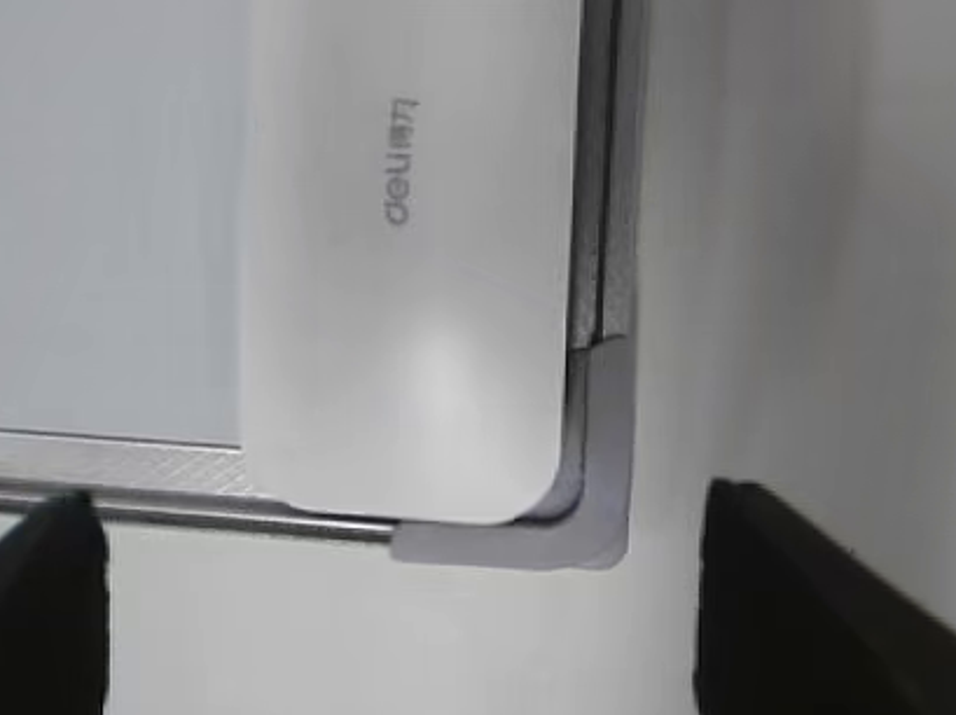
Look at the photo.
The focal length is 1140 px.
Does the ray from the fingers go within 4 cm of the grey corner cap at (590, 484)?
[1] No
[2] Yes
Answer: 1
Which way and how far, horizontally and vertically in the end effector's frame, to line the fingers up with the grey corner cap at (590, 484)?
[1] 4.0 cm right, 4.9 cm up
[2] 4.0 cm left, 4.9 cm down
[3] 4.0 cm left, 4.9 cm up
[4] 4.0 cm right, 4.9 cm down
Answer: 4
